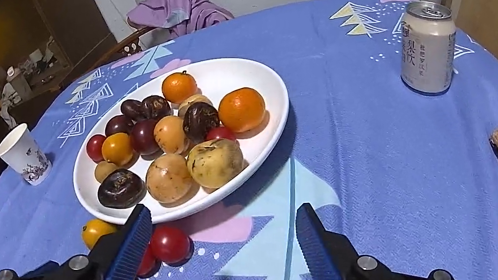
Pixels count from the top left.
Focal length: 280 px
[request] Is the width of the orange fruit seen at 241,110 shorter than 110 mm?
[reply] Yes
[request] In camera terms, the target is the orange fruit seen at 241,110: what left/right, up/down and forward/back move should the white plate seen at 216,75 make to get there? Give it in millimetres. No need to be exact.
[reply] 26 right / 58 down / 110 back
